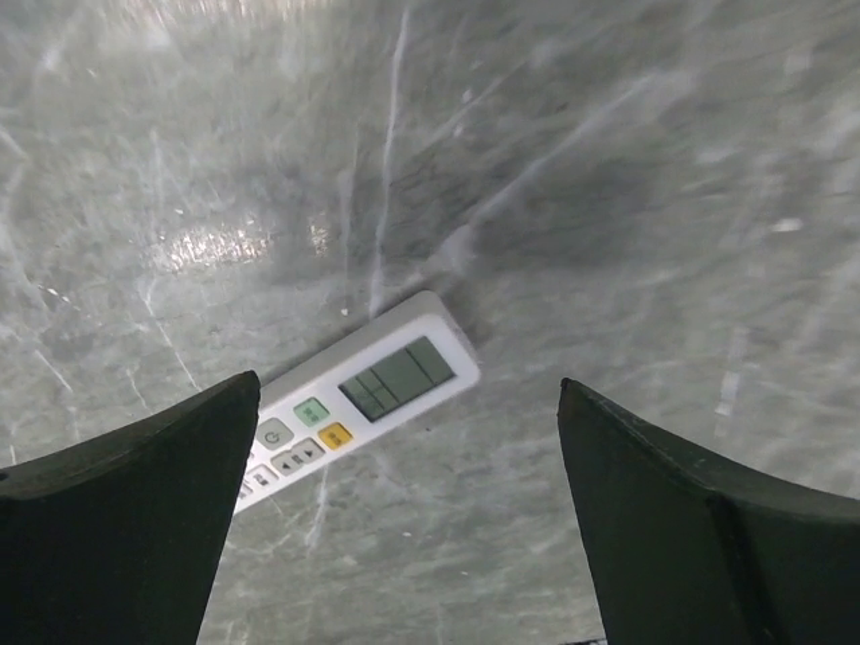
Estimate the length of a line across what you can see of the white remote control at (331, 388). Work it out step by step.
Physical size ≈ 3.8 cm
Edges: (314, 356), (362, 444)
Size in pixels = √((362 - 314)² + (444 - 356)²) = 100 px
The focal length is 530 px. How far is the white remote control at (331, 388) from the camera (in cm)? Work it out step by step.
Distance = focal length · physical size / size in pixels = 530 · 3.8 / 100 = 20.1 cm
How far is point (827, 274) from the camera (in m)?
0.201
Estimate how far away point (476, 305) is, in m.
0.198
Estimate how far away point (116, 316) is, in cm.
18.9
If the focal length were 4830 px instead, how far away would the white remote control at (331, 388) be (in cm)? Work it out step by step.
Distance = focal length · physical size / size in pixels = 4830 · 3.8 / 100 = 183.5 cm
